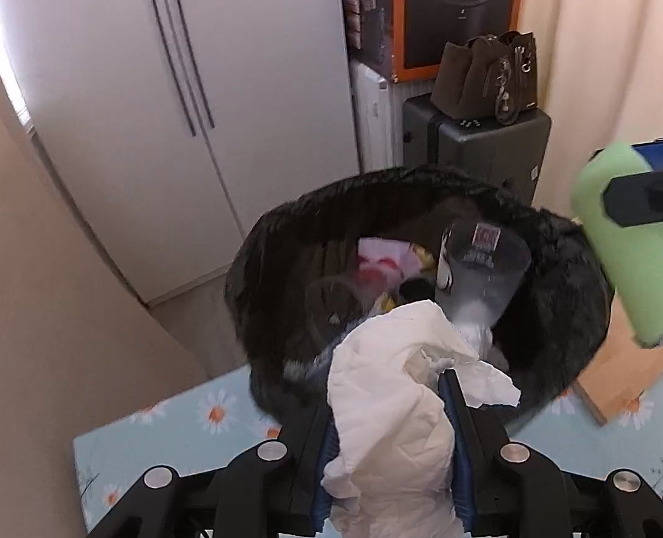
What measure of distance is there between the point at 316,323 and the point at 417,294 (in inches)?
4.33

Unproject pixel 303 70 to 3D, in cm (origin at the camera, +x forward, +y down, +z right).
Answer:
(109.6, -62.9, -10.8)

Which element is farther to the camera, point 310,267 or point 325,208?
point 310,267

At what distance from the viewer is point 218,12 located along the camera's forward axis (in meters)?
0.86

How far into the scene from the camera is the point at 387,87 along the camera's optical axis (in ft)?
3.36

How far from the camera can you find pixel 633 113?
65.9cm

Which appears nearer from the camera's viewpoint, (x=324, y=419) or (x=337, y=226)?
(x=324, y=419)

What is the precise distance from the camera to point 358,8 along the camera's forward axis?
0.95m

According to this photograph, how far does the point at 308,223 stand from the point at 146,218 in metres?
1.10

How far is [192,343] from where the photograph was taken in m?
1.37

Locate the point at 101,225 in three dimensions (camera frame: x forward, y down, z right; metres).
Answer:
(1.152, -0.157, -0.810)

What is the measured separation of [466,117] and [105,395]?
1033mm

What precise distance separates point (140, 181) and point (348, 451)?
126.6cm

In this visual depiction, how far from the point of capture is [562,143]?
0.95 meters

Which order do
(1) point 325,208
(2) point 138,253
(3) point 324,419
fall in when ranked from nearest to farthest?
1. (3) point 324,419
2. (1) point 325,208
3. (2) point 138,253

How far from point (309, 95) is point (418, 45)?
41.4 cm

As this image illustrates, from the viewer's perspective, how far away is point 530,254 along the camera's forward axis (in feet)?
0.86

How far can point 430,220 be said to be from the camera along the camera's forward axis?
13.83 inches

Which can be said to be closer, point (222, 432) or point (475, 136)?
point (222, 432)

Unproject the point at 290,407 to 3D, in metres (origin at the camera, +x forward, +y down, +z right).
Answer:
(0.200, 0.076, -0.024)

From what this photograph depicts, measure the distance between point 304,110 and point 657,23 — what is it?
3.509ft

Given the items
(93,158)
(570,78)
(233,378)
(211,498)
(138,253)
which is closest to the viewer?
(211,498)

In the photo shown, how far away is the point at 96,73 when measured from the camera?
82.4cm
